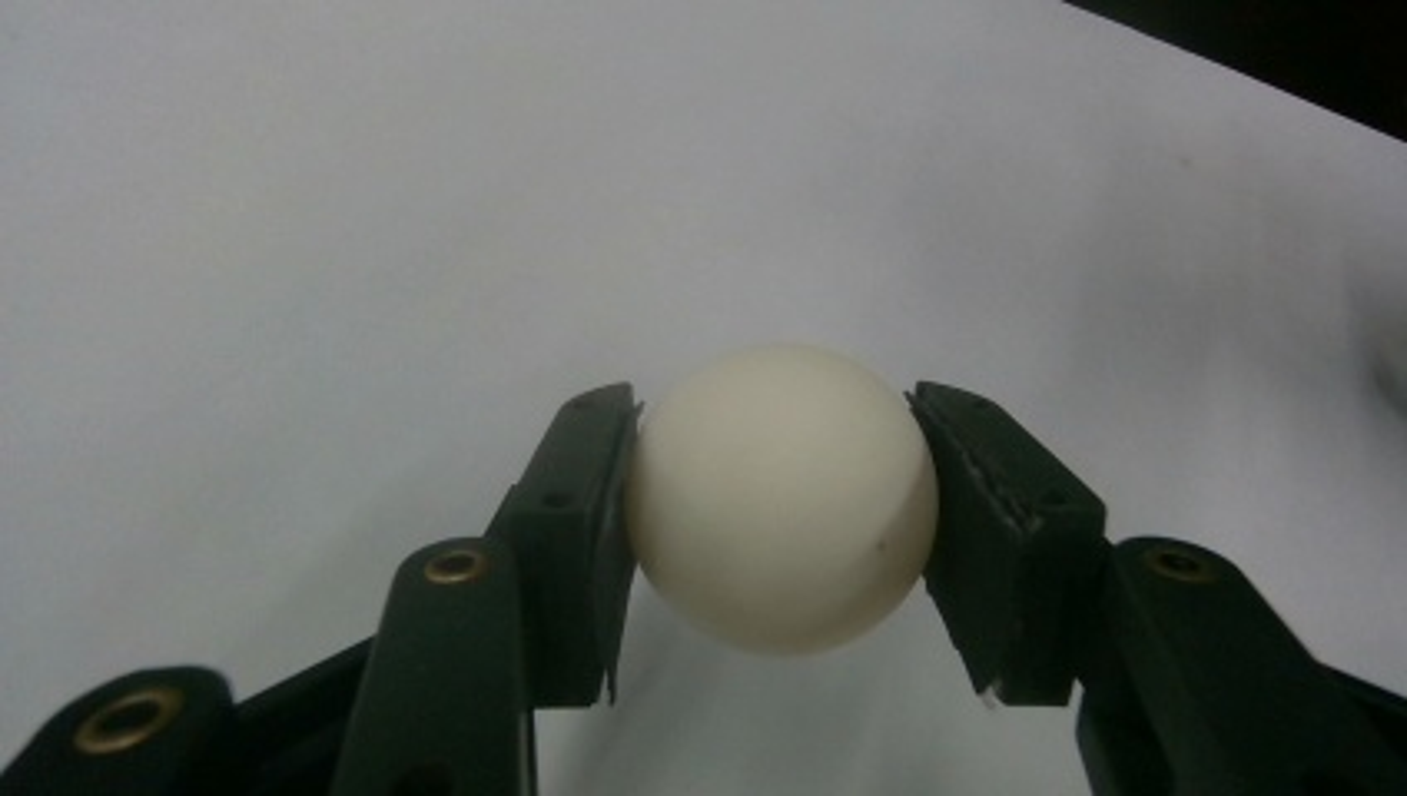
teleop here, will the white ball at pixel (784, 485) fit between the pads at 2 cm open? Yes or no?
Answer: no
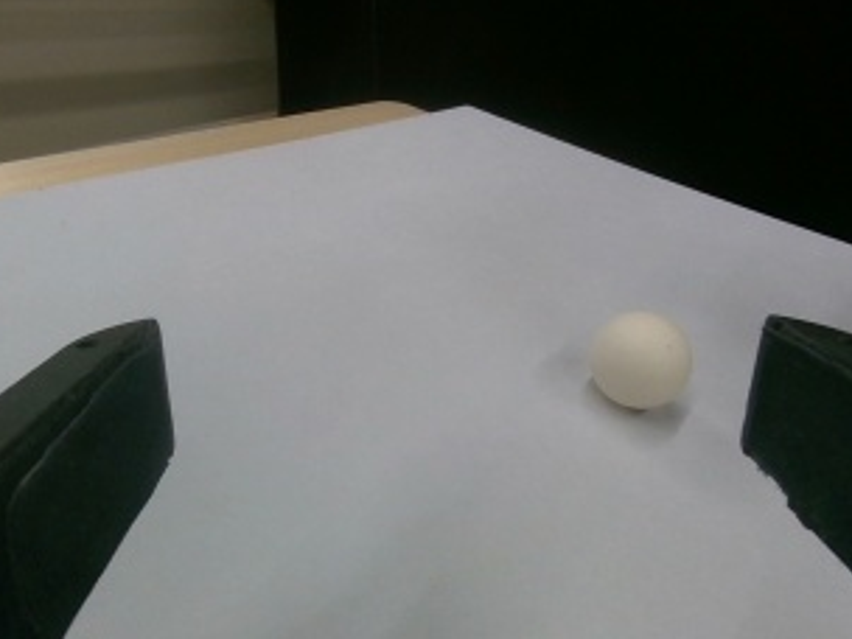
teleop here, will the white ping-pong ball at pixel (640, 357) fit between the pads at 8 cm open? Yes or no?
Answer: yes
